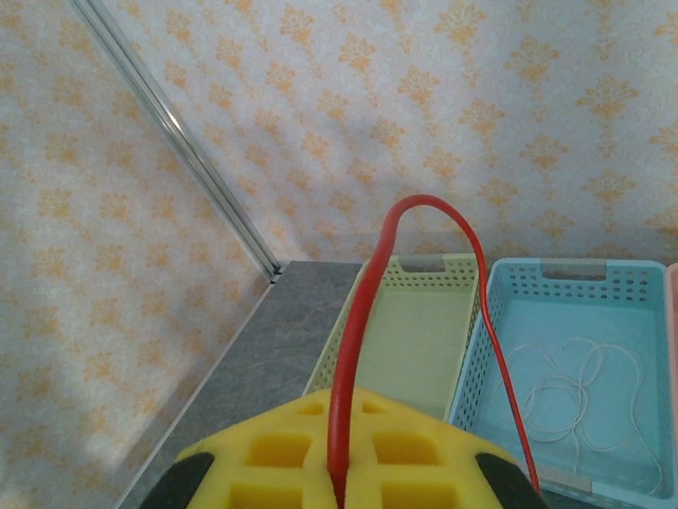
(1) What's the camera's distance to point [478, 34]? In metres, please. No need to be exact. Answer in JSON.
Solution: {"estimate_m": 0.48}
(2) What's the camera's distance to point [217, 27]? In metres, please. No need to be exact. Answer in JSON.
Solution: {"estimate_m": 0.63}
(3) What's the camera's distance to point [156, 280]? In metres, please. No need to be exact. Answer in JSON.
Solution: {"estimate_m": 0.80}
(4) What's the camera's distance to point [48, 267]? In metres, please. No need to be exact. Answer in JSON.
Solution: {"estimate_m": 0.65}
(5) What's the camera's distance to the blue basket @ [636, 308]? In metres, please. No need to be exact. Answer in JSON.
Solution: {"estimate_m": 0.56}
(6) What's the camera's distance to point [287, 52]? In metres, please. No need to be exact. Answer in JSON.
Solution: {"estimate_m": 0.61}
